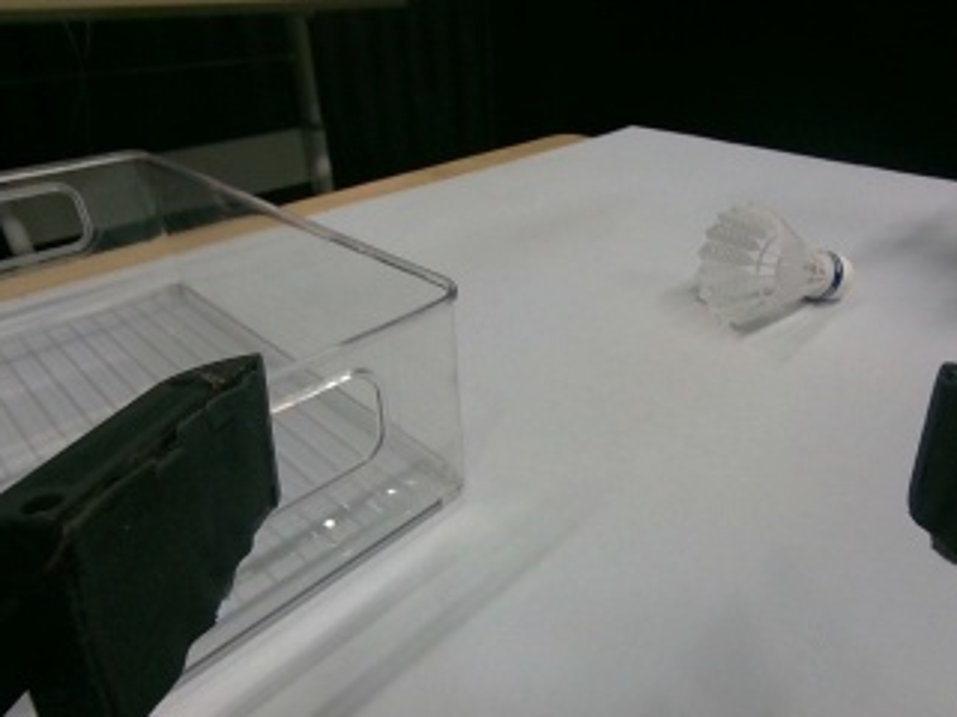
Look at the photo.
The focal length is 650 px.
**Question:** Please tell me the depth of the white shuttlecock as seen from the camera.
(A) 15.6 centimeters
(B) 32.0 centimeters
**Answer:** B

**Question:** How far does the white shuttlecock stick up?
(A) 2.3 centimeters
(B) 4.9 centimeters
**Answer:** B

